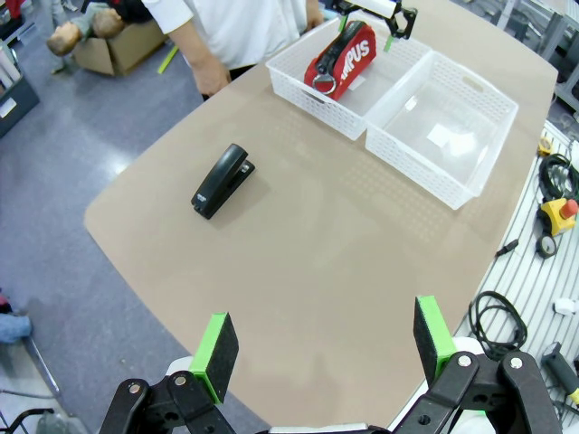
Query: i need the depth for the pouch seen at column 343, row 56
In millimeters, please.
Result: 541 mm.
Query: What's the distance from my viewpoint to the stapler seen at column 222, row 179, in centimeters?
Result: 48.1 cm.
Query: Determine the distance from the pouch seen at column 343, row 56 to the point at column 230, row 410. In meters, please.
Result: 1.236 m.
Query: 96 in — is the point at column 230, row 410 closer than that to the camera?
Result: Yes.
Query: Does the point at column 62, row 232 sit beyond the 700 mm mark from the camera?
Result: Yes.
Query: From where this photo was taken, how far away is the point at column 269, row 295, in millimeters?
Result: 460 mm.
